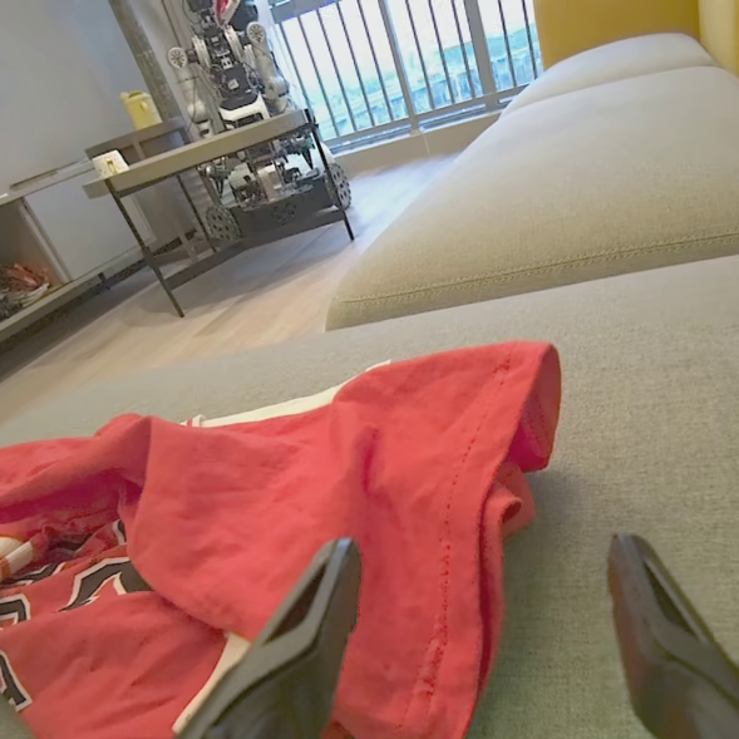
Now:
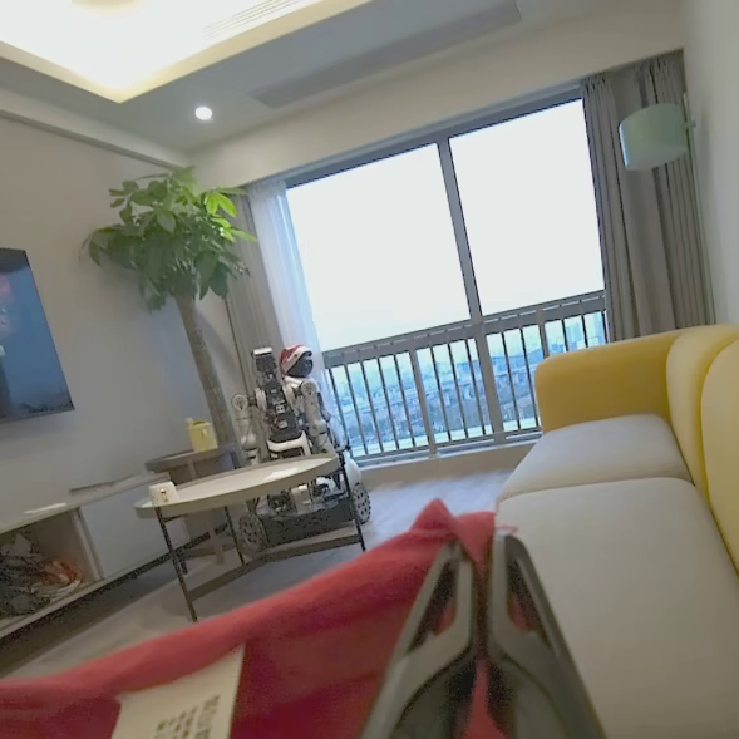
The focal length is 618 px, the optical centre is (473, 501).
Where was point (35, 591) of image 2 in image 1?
[4, 297]
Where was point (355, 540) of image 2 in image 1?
[339, 218]
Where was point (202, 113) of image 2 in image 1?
out of view
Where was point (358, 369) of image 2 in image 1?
[315, 21]
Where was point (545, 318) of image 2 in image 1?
out of view
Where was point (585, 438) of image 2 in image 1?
[596, 61]
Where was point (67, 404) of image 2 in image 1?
out of view
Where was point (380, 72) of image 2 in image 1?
out of view
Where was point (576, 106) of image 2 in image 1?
out of view
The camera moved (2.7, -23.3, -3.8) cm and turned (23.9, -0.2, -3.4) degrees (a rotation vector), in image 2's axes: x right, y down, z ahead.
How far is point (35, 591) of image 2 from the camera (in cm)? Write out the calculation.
Match in image 1: (4, 297)
Lens distortion: too large to triangulate
Depth by eye ≈ 237.0 cm
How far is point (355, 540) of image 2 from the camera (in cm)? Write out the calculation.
Match in image 1: (339, 218)
Lens distortion: small
Without the rotation = (339, 218) rotated by (-23.9, 0.2, 3.4) degrees = (362, 487)
Disparity in y = 487 − 540 = -53 px
Pixels from centre = 487 − 501 = -14 px
Depth = (focal length × move down − pixels from centre × move ahead) / disparity = (618 × (-23.3) − (-14) × (-3.8)) / (-53) = (-14399.4 − 53.2) / (-53) = -14452.6 / (-53) = 272.7 cm
